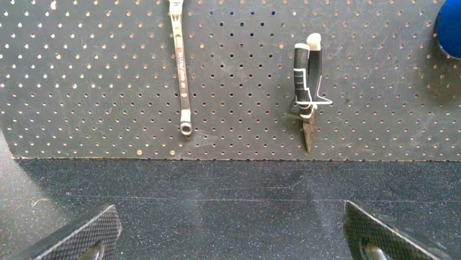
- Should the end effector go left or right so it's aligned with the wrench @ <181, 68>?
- Left.
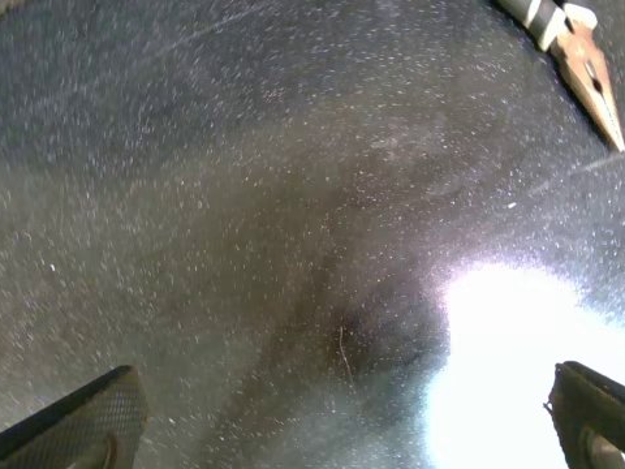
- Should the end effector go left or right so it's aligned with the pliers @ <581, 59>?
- Right.
